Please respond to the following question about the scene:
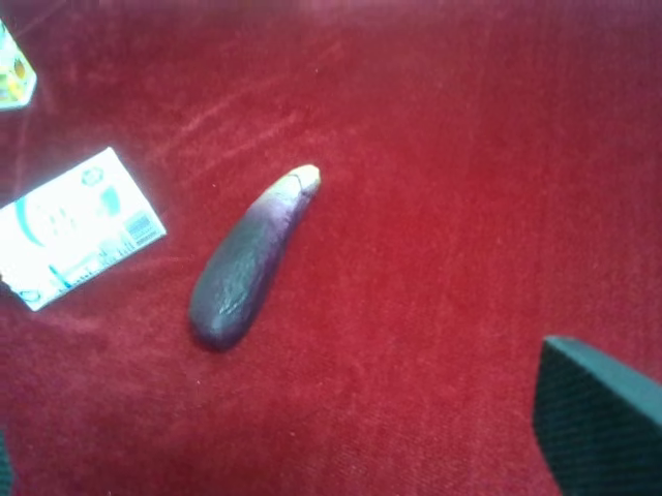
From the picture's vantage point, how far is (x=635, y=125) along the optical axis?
1.567ft

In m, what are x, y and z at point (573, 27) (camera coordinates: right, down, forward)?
(0.202, -0.201, 0.549)

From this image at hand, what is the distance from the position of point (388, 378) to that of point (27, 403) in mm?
233

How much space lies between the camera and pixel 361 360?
397 millimetres

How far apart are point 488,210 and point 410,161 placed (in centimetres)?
7.5

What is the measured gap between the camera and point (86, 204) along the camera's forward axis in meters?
0.443

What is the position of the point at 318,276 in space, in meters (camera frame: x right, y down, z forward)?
(-0.013, 0.010, 0.437)

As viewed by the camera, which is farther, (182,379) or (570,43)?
(570,43)

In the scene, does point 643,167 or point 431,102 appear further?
point 431,102

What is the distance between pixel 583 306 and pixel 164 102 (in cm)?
38.7

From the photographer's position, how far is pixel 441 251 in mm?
435

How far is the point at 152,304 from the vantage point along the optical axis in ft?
1.454

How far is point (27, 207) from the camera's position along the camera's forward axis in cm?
44.1

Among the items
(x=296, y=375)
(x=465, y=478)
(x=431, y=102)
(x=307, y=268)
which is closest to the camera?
(x=465, y=478)

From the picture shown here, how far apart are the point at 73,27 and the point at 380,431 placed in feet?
1.723

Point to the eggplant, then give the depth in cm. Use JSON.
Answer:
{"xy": [252, 258], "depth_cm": 40.4}

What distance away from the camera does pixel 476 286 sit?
416 millimetres

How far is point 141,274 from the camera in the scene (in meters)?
0.460
